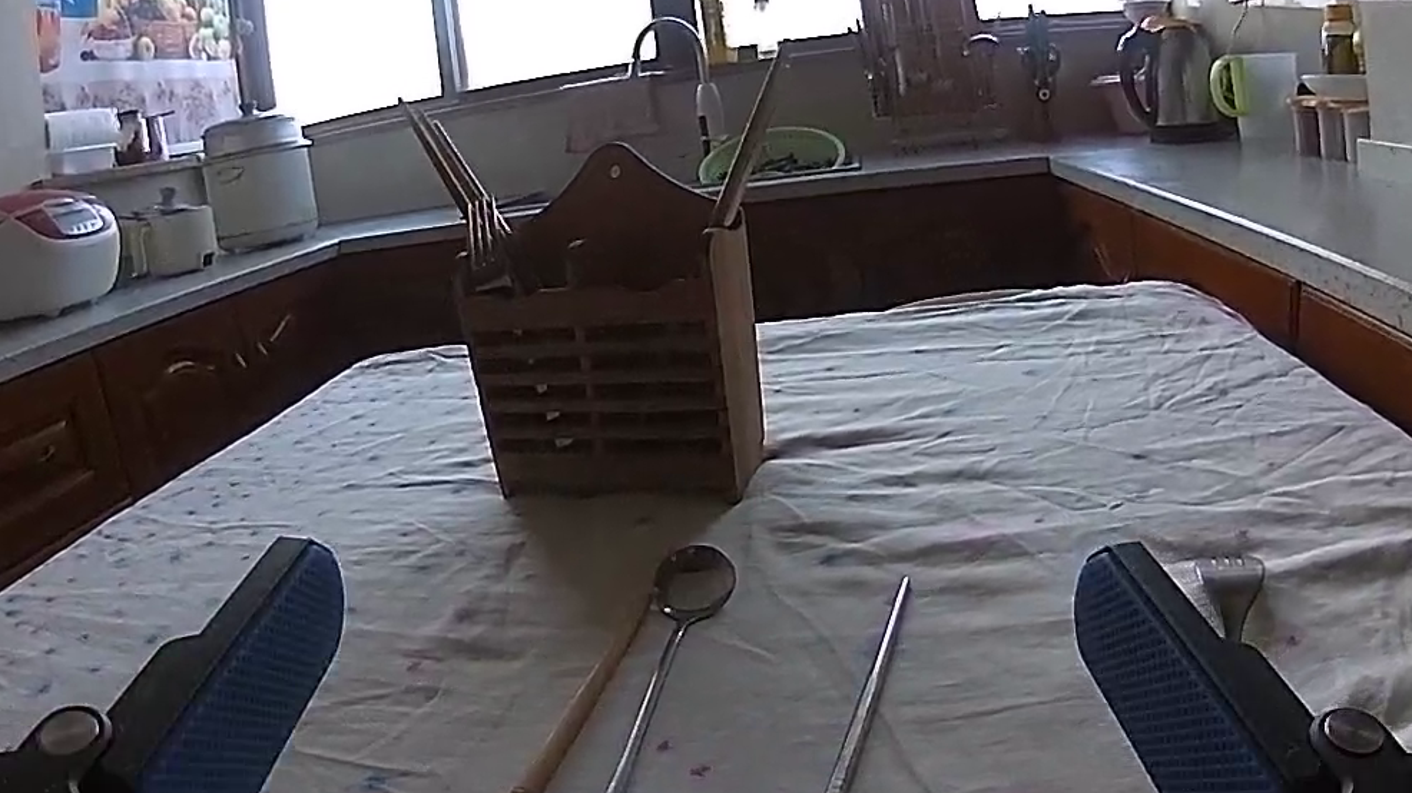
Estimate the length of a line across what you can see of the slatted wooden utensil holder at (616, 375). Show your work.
Physical size: about 18.9 cm
Edge pixels: (593, 153), (622, 490)
Size in pixels = sqrt((622 - 593)^2 + (490 - 153)^2) = 338 px
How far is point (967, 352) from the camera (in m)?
0.622
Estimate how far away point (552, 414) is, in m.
0.469
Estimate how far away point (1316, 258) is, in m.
0.544
